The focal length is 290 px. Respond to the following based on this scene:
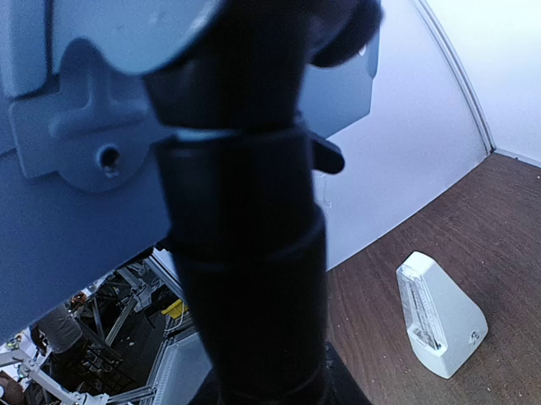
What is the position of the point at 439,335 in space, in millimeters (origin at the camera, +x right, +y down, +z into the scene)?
(216, 177, 304)

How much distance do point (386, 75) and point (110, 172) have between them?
724 millimetres

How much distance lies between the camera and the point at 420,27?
23.18 inches

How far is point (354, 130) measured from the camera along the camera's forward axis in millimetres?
681

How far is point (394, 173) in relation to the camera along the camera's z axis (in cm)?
72.0

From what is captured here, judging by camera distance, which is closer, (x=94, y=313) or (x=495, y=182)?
(x=495, y=182)

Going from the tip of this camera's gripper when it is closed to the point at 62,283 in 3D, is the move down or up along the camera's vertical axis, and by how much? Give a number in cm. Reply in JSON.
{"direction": "up", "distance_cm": 3.3}

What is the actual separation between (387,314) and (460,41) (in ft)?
2.20

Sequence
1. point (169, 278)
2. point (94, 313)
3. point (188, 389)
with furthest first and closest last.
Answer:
point (94, 313), point (169, 278), point (188, 389)

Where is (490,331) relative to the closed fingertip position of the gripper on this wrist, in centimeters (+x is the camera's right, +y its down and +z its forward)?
(32.8, 14.5, 22.8)

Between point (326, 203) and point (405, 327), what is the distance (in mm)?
385

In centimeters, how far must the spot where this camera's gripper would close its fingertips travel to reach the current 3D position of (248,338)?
5.0

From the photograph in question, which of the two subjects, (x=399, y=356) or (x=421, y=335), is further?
(x=399, y=356)

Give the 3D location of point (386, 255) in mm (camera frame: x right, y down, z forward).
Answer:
(267, 130, 643)

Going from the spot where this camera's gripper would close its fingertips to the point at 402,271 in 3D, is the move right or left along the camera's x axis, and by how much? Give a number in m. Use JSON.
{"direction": "right", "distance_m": 0.150}

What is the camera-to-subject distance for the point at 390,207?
752 millimetres

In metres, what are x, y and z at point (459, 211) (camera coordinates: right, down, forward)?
(0.433, 0.025, 0.578)

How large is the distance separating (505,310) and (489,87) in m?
0.54

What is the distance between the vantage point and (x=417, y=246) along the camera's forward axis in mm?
592

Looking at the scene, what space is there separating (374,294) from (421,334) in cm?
22.9

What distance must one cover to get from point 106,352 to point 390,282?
3.34 metres

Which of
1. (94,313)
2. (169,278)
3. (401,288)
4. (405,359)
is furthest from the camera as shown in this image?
(94,313)

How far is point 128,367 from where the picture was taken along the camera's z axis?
2.39 meters

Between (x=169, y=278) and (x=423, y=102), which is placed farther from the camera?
(x=169, y=278)

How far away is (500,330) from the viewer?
309 millimetres

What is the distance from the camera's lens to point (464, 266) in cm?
45.6

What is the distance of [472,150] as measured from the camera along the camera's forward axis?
701mm
